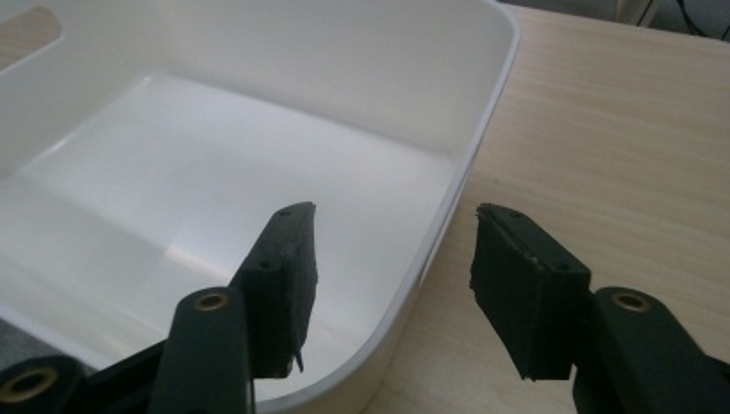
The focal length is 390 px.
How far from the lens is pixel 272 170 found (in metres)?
0.24

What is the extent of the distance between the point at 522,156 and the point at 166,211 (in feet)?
0.73

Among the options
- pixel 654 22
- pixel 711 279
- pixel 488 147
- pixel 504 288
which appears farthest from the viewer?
pixel 654 22

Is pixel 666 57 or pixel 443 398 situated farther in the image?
pixel 666 57

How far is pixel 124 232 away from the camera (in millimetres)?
218

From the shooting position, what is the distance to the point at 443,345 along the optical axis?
180 millimetres

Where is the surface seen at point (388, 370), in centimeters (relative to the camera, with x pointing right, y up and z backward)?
(1.0, -7.3, -17.3)

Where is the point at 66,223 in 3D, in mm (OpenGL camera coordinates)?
(-175, -10, -222)

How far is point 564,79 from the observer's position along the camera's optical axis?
0.978ft

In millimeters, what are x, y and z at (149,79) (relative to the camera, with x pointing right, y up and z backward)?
(-170, 100, -300)

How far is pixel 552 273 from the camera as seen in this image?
0.07m

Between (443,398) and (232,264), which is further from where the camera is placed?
(232,264)

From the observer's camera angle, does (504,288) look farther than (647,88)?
No

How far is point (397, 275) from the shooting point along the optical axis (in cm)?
20.1

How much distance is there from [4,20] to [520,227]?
29.8 centimetres

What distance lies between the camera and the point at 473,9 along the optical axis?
0.19 m

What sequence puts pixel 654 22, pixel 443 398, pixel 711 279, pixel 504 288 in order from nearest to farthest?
pixel 504 288
pixel 443 398
pixel 711 279
pixel 654 22

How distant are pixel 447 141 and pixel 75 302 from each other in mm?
224

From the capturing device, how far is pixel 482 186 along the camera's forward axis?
0.24 m

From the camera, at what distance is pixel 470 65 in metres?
0.21

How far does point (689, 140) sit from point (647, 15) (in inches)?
53.26

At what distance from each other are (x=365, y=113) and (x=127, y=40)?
0.19 m

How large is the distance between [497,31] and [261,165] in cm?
15.5
